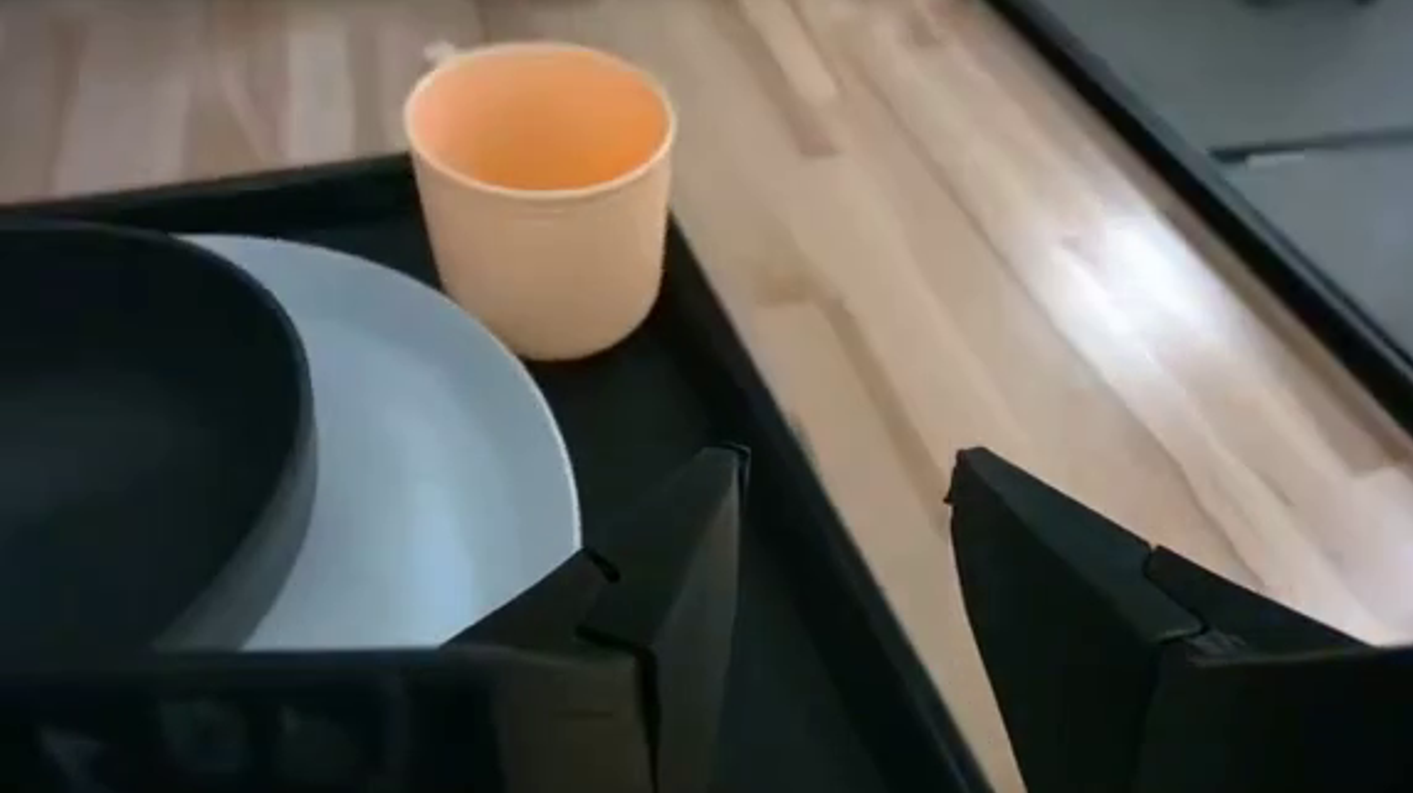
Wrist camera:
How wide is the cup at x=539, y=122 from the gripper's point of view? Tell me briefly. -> About 78 millimeters.
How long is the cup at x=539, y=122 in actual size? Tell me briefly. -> Maybe 113 millimeters.
